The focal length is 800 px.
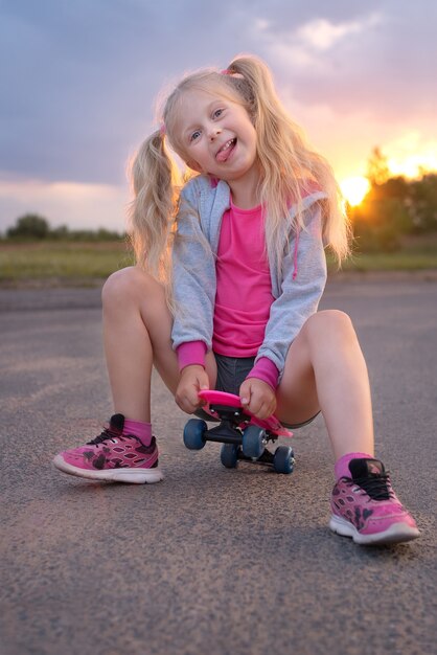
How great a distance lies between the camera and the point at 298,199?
8.68ft

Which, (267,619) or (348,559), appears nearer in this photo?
(267,619)

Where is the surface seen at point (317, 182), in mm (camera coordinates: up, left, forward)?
(497, -339, 2742)

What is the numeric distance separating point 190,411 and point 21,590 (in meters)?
0.89

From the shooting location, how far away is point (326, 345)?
2.24 meters

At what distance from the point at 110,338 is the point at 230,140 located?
0.78m

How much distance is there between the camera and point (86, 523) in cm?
214

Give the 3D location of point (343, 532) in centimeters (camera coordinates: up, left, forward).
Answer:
(-53, -32, 205)

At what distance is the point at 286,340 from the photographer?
2.45m

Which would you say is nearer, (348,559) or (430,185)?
(348,559)

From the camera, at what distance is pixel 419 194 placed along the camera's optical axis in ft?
143

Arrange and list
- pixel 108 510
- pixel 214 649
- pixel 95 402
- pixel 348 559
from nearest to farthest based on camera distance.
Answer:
pixel 214 649
pixel 348 559
pixel 108 510
pixel 95 402

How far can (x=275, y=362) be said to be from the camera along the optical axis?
7.95 feet

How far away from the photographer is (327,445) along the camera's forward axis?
3.29 meters

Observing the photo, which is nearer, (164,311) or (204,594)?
(204,594)

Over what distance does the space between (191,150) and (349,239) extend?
687mm

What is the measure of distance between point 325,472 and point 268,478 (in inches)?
9.4

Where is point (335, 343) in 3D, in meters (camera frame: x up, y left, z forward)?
(-0.05, -0.33, 2.23)

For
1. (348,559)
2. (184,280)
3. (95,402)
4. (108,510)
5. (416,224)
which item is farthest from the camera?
(416,224)

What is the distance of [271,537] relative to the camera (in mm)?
2045

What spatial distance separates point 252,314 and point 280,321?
19 cm

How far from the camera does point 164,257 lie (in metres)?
2.77

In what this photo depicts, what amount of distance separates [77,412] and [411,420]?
157 centimetres
